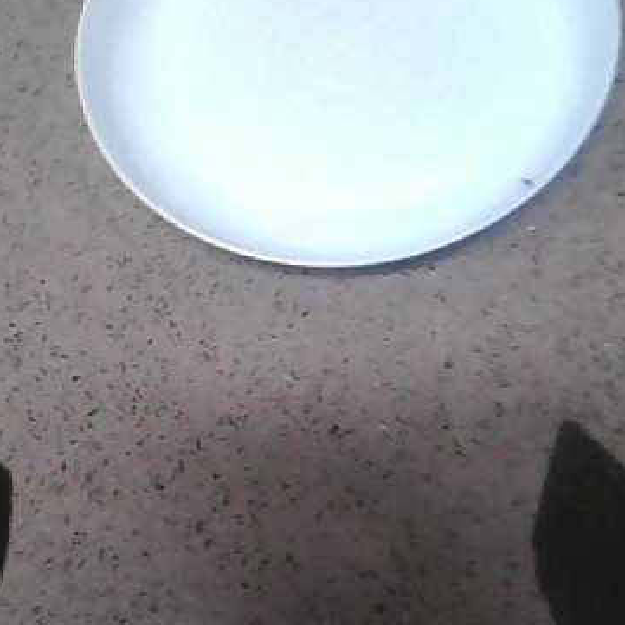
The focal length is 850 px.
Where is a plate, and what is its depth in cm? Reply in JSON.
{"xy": [315, 97], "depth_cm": 30.5}
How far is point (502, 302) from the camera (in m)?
0.27
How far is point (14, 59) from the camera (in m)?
0.33
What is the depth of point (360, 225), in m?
0.28
